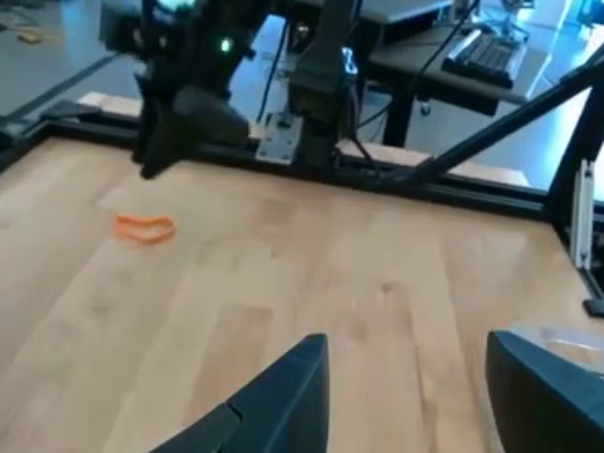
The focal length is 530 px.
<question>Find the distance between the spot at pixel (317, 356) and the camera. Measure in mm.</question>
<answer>approx. 92 mm</answer>
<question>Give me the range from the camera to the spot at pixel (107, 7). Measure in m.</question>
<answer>approx. 0.412 m</answer>
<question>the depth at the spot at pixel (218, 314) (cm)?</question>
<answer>approx. 49.0 cm</answer>
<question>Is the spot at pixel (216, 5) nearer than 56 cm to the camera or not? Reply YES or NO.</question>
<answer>YES</answer>
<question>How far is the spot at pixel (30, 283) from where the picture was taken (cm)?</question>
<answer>approx. 49.3 cm</answer>
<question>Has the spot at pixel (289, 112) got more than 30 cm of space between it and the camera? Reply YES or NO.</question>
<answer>YES</answer>
